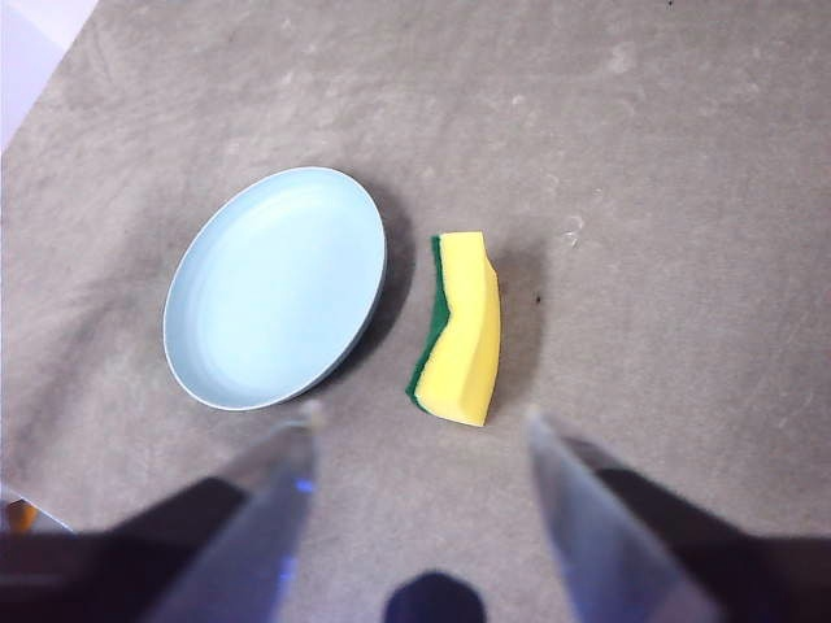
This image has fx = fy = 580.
Prompt: Is the sponge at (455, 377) left or right of the gripper, and by how much?
Response: Right by 1.6 cm

Prompt: how far left or right do the fingers have to go to be in line with the plate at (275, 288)
A) right by 11.8 cm B) left by 11.8 cm
Response: B

Prompt: With 60 cm more along my pointing direction, would I still be short of the plate?
A) No B) Yes
Response: A

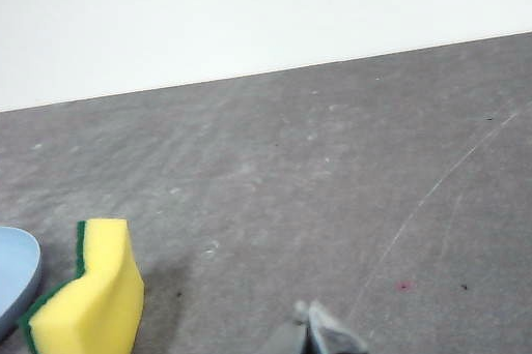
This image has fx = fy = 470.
Prompt: Is the sponge left or right of the gripper, and by how much?
A) right by 11.7 cm B) left by 11.7 cm
Response: B

Prompt: With 6 cm more along my pointing direction, would I still be short of the sponge?
A) No B) Yes
Response: B

